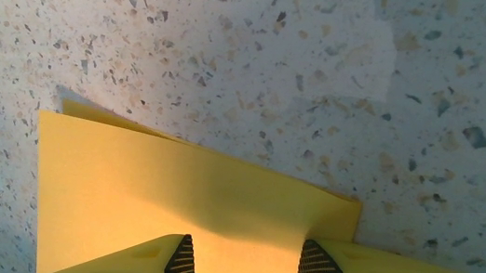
where's the yellow paper at pixel [120, 188] from the tool tip, lateral vertical and depth
[1] left by 0.042 m, then up by 0.001 m, then forward by 0.025 m
[2] right by 0.042 m, then up by 0.001 m, then forward by 0.025 m
=> 1
